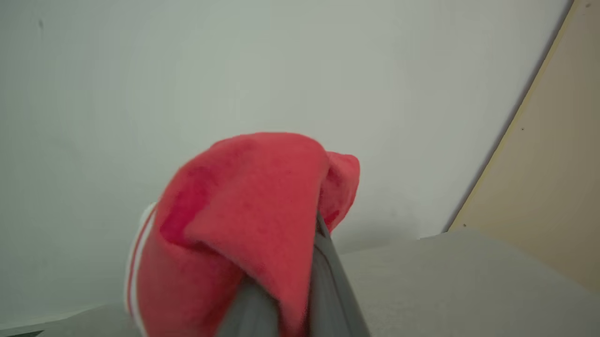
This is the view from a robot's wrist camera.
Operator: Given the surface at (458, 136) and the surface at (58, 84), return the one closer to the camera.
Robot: The surface at (58, 84).
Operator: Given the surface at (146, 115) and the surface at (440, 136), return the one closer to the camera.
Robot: The surface at (146, 115).
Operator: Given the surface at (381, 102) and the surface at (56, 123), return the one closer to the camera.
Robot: The surface at (56, 123).
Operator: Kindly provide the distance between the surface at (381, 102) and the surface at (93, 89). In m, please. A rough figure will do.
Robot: ~0.52 m.
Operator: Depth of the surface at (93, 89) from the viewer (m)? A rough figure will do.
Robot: ~0.30 m.
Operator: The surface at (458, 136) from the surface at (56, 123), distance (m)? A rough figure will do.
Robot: ~0.91 m.
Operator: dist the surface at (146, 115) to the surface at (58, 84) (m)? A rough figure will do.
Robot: ~0.11 m.
